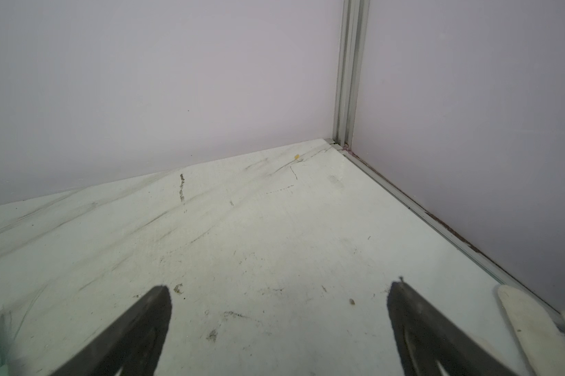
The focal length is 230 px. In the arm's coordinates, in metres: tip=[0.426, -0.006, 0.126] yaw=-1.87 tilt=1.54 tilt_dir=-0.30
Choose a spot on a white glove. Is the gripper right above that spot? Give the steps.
White glove: at (536, 328)
Spot straight below the gripper: below the picture
Offset right in the picture ≈ 0.194 m
Offset up in the picture ≈ 0.038 m
Picture right, in the arm's axes = (cos(yaw), sin(yaw)) = (cos(-1.87), sin(-1.87)) = (-0.295, -0.956)
Picture up, in the arm's axes = (-sin(yaw), cos(yaw)) = (0.956, -0.295)
Move = offset right · picture right + offset up · picture up = 0.194 · (-0.295, -0.956) + 0.038 · (0.956, -0.295) = (-0.021, -0.197) m
Target = tip + move = (0.426, -0.006) + (-0.021, -0.197) = (0.405, -0.203) m
Distance to move = √((-0.021)² + (-0.197)²) = 0.198 m
Lined up (within 0.02 m)? 0.198 ≥ 0.02, so no
